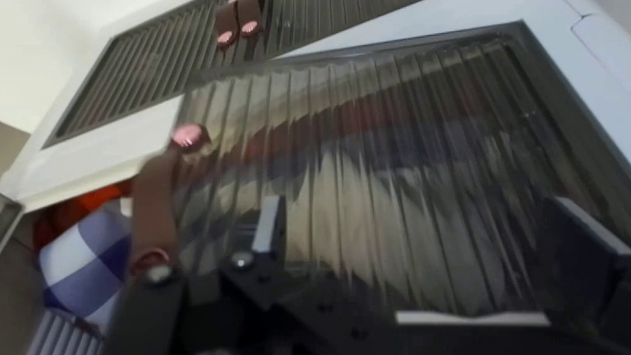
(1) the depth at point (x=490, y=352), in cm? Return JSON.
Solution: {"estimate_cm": 9.0}
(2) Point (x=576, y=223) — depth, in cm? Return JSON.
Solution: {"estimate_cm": 13.8}
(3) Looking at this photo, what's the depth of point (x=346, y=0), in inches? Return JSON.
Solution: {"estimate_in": 14.9}
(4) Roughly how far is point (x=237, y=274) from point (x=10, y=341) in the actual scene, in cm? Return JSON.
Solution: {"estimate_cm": 35.2}
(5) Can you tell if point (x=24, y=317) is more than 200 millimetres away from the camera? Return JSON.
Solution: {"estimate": true}
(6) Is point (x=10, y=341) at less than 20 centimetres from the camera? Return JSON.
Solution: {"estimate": false}
